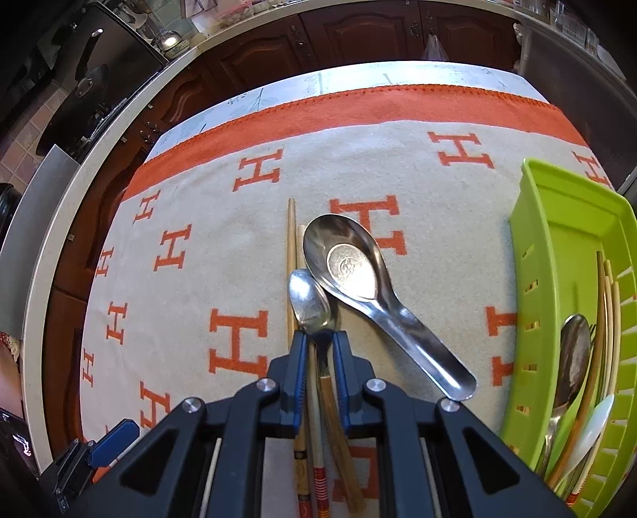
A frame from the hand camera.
[INFO] deeper of the point at (258, 413) and the point at (356, 236): the point at (356, 236)
[INFO] distance camera to the point at (319, 481): 9.8 cm
[INFO] depth excess of the point at (219, 122) over the point at (340, 93): 6.0 cm
